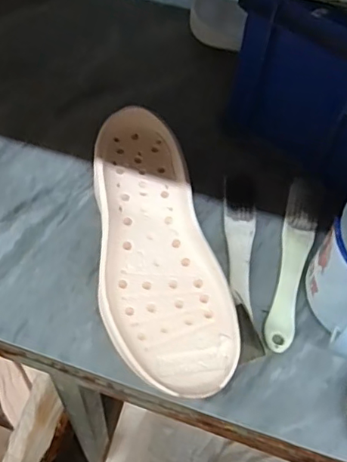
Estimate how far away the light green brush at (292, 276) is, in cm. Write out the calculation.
Edges: (308, 182), (276, 353)
Real size across the view ≈ 14.5 cm
Size in the image = √((308 − 276)² + (353 − 182)²) = 174 px
Focal length ≈ 540 px
Depth = focal length × real size ÷ size in the image = 540 × 14.5 ÷ 174 = 45.0 cm
